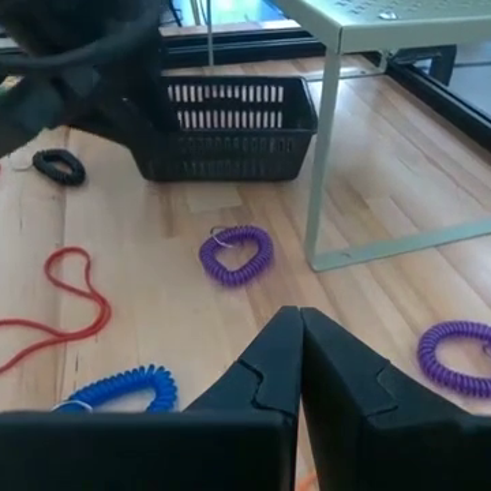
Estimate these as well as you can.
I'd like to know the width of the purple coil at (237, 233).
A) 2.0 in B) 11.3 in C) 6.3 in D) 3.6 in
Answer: A
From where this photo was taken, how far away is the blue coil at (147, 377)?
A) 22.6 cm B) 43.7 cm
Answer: A
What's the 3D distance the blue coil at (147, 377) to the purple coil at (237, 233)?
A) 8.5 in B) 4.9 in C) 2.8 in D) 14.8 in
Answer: B
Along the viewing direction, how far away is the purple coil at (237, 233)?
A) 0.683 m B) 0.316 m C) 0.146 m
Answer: B
